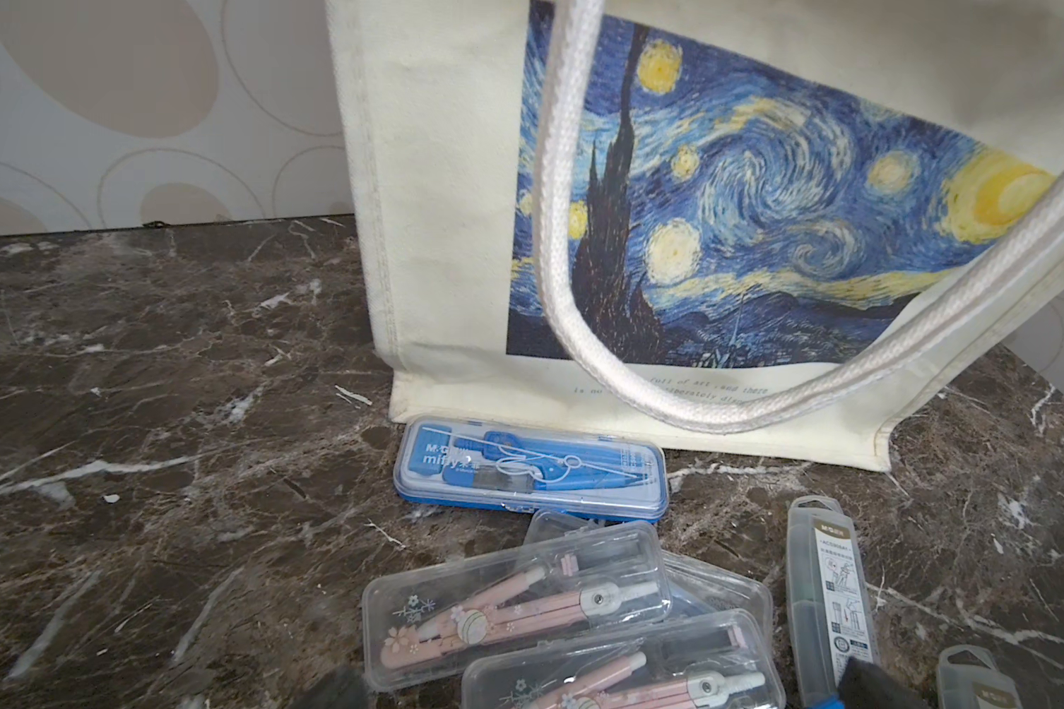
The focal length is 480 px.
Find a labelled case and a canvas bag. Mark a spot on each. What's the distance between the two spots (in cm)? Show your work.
Labelled case: at (450, 613), depth: about 21.2 cm
Canvas bag: at (785, 207), depth: about 22.4 cm
Gap in the image plane: about 23.3 cm
Depth gap = 22.4 - 21.2 = 1.2 cm
Distance = sqrt(gap in the image plane^2 + depth gap^2) = sqrt(23.3^2 + 1.2^2) = 23.3 cm
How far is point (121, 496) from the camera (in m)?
0.234
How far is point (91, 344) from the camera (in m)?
0.279
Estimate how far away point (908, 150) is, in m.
0.197
